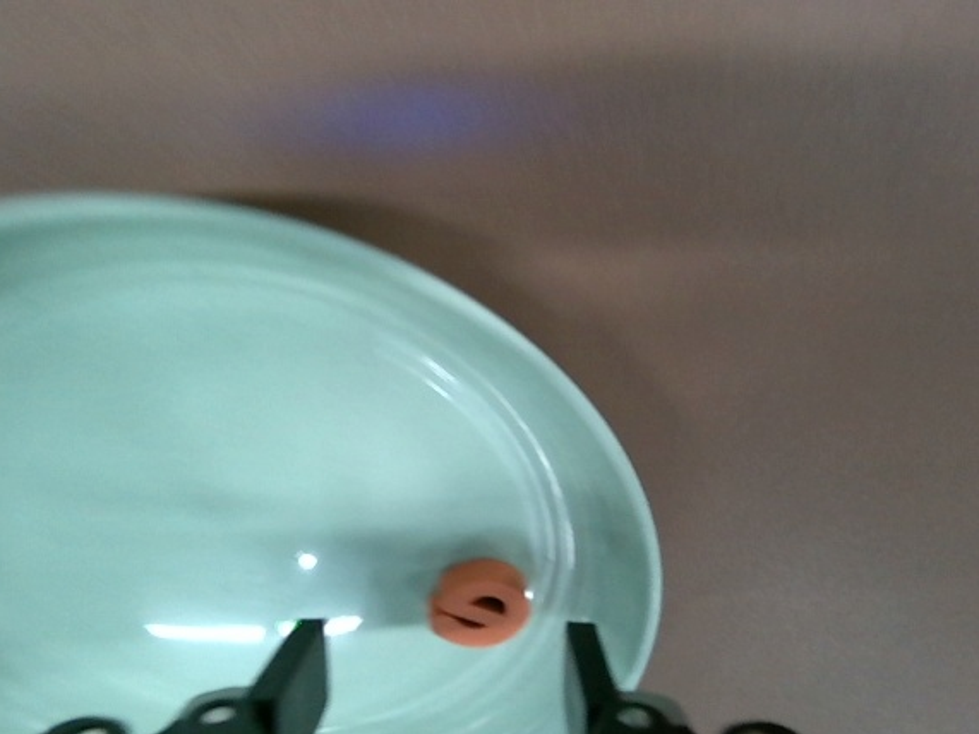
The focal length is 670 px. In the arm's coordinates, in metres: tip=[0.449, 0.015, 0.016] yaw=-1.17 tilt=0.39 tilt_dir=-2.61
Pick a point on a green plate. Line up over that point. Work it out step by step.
Green plate: pixel (198, 446)
Spot straight below the gripper: (448, 621)
Gap right in the image ≈ -0.055 m
Gap up in the image ≈ 0.053 m
Image right, in the arm's axes = (cos(yaw), sin(yaw)) = (cos(-1.17), sin(-1.17)) = (0.390, -0.921)
Image up, in the arm's axes = (-sin(yaw), cos(yaw)) = (0.921, 0.390)
Move = gap right × image right + gap up × image up = -0.055 × (0.390, -0.921) + 0.053 × (0.921, 0.390) = (0.027, 0.071) m
Goal = tip + move = (0.449, 0.015) + (0.027, 0.071) = (0.476, 0.086) m
Length of the move = √(0.027² + 0.071²) = 0.076 m
Already lined up (within 0.02 m)? 0.076 ≥ 0.02, so no
